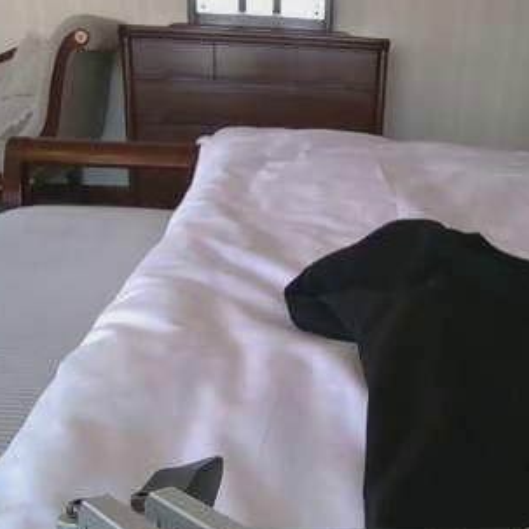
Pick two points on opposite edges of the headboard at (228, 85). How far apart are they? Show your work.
True size ≈ 112.8 cm
Endpoints: (127, 83), (385, 89)
Size in pixels = √((385 - 127)² + (89 - 83)²) = 258 px
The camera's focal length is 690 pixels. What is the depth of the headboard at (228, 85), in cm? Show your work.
Depth = focal length · true size / size in pixels = 690 · 112.8 / 258 = 301.7 cm
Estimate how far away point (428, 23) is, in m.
3.43
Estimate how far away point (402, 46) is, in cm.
345.4
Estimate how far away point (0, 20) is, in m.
3.28
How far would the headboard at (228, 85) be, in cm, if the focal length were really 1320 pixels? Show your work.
Depth = focal length · true size / size in pixels = 1320 · 112.8 / 258 = 577.1 cm
